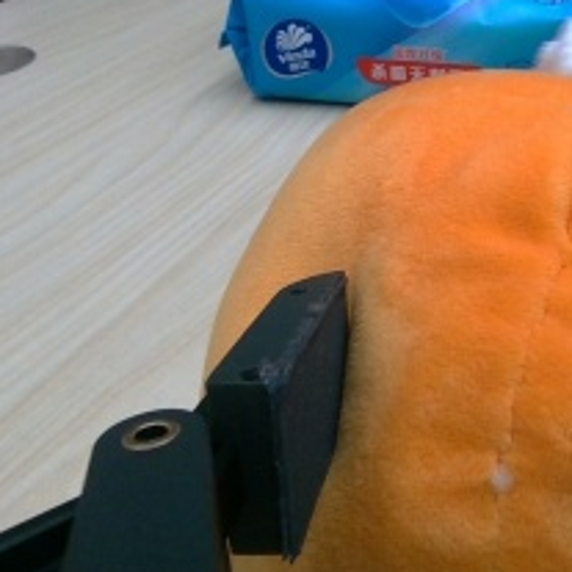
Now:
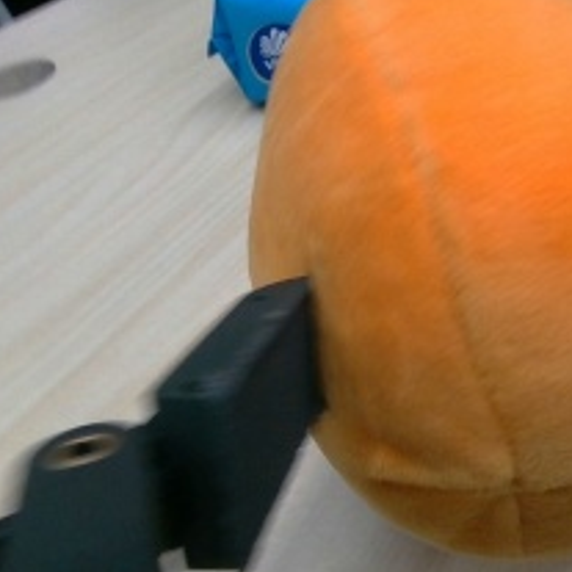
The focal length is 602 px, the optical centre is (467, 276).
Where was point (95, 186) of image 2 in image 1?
[100, 162]
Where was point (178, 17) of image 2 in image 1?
[162, 18]
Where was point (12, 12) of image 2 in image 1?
out of view
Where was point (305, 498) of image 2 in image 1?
hidden
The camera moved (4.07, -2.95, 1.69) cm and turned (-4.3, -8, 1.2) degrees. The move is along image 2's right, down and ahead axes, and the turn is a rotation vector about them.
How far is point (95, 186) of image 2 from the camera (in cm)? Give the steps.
In image 1: (100, 162)
Lens distortion: small
With the camera's turn undone = (100, 162) rotated by (4.3, 8, -1.2) degrees = (200, 131)
Disparity in x = 200 - 95 = 105 px
Pixels from centre = 200 - 467 = -267 px
Depth = (focal length * move right - pixels from centre * move ahead) / disparity = (602 * 4.07 - (-267) * 1.69) / 105 = (2450.14 - (-451.23)) / 105 = 2901.37 / 105 = 27.6 cm
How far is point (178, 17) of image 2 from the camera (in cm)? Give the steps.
In image 1: (162, 18)
Lens distortion: small
With the camera's turn undone = (162, 18) rotated by (4.3, 8, -1.2) degrees = (247, -15)
Disparity in x = 247 - 178 = 69 px
Pixels from centre = 247 - 467 = -220 px
Depth = (focal length * move right - pixels from centre * move ahead) / disparity = (602 * 4.07 - (-220) * 1.69) / 69 = (2450.14 - (-371.8)) / 69 = 2821.94 / 69 = 40.9 cm
